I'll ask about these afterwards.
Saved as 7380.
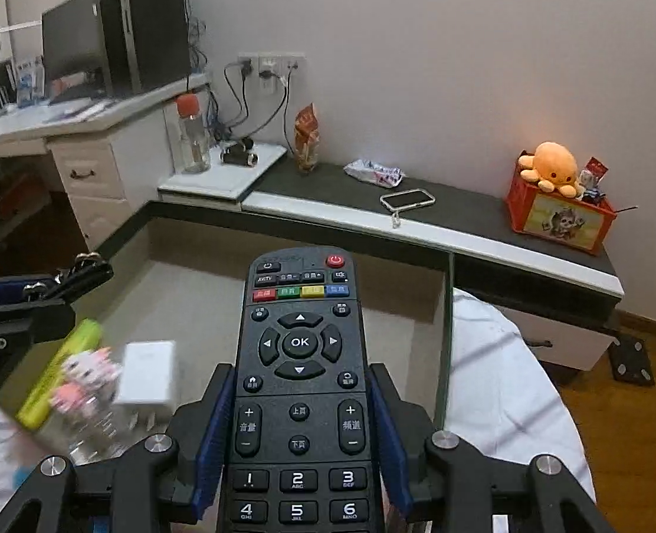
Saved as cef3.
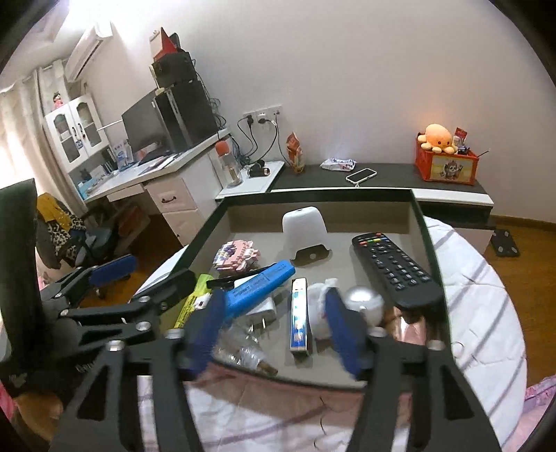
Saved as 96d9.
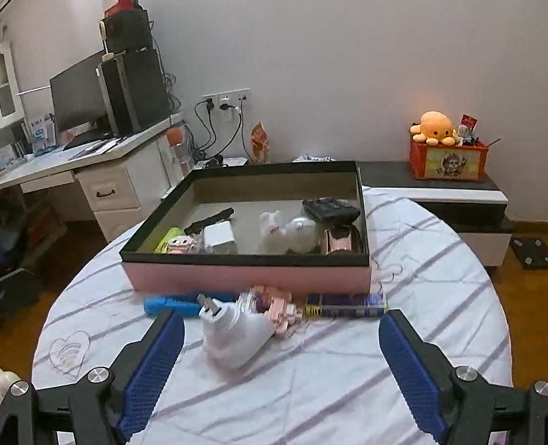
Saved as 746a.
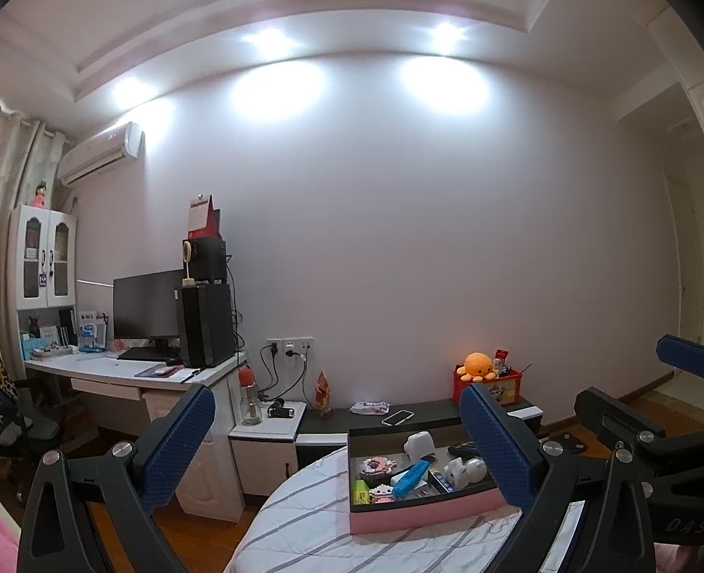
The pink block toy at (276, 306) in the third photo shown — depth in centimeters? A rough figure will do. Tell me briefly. Approximately 27 cm.
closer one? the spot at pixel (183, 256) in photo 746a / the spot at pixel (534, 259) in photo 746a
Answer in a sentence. The closer one is the spot at pixel (183, 256) in photo 746a.
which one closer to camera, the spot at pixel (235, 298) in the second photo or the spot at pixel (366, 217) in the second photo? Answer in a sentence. The spot at pixel (235, 298) in the second photo is in front.
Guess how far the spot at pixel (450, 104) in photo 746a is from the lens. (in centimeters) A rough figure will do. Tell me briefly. Depth: 151 cm.
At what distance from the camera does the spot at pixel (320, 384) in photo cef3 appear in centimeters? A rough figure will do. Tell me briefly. 11 cm, roughly.
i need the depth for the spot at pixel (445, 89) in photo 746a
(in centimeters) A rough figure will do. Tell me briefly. Roughly 151 cm from the viewpoint.
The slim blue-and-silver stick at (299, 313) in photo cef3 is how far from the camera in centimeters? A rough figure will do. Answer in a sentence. It's about 19 cm away.
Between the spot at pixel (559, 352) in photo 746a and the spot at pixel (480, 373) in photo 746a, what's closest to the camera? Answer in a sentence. It looks like the spot at pixel (480, 373) in photo 746a is nearer.
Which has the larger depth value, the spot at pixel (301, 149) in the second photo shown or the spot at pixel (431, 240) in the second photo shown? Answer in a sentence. The spot at pixel (301, 149) in the second photo shown, it's more distant.
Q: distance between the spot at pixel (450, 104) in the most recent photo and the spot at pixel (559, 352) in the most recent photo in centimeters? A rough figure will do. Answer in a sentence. They're about 167 cm apart.
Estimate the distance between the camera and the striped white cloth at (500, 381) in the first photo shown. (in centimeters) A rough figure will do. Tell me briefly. 24 cm or so.
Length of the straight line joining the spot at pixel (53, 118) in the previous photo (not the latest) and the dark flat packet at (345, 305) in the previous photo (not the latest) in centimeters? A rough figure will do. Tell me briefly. About 221 cm, straight-line.
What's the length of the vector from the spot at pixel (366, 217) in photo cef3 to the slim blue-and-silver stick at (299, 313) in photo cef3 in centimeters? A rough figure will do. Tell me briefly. Just about 16 cm.
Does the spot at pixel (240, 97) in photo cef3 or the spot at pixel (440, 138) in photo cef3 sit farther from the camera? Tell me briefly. The spot at pixel (240, 97) in photo cef3.
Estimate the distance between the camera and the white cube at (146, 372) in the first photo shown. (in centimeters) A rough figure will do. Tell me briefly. Looks like 21 cm.
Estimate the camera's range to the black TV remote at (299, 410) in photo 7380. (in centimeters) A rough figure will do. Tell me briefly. 10 cm or so.
